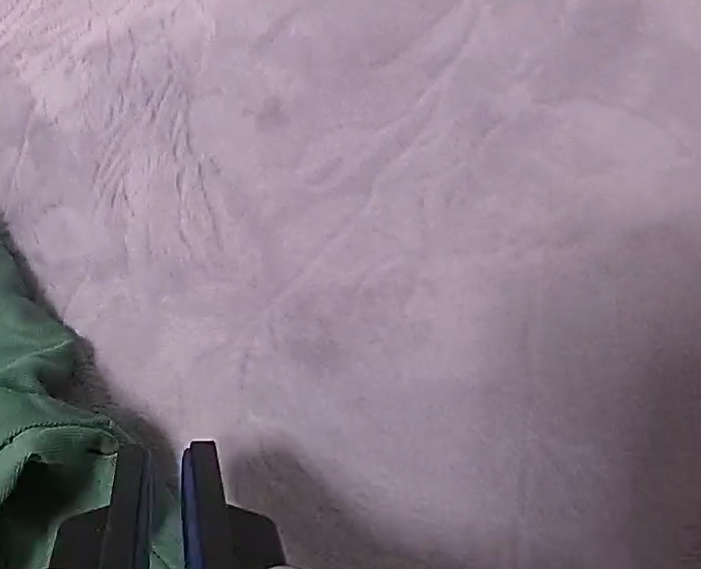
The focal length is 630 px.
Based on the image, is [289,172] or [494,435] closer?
[494,435]

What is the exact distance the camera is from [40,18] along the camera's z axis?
0.630 ft

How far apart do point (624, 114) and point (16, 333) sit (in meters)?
0.165

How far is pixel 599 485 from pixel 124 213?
136mm

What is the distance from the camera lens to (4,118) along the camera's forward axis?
0.187 m

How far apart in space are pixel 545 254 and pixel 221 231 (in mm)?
78

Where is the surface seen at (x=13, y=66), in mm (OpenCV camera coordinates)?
(-115, -81, 191)

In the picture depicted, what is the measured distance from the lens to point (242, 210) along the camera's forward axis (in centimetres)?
15.1

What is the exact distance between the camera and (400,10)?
143 mm

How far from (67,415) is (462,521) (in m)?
0.095

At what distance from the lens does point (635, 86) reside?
123 mm

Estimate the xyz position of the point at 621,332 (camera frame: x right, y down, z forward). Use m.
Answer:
(0.055, 0.009, 0.117)

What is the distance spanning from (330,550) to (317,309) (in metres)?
0.054

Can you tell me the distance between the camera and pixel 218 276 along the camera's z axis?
151 mm

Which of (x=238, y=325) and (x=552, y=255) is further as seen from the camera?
(x=238, y=325)

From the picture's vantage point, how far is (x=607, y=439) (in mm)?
115

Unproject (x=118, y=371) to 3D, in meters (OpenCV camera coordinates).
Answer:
(-0.061, 0.023, 0.156)

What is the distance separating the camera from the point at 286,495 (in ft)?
0.445

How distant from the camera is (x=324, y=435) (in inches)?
5.33

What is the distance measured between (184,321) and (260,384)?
0.027 m
